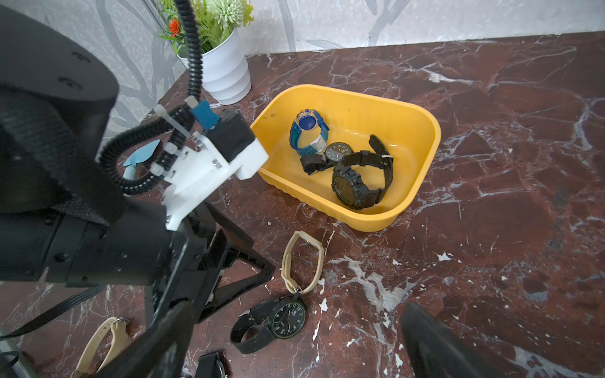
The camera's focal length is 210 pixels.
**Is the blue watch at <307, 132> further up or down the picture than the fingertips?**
up

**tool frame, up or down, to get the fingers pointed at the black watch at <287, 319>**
down

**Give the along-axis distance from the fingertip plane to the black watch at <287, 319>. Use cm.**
8.4 cm

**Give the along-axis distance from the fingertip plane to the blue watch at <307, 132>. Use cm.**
31.9 cm

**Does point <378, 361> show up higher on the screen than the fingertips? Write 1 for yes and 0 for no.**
0

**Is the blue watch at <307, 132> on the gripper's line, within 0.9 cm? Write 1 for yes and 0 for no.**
0

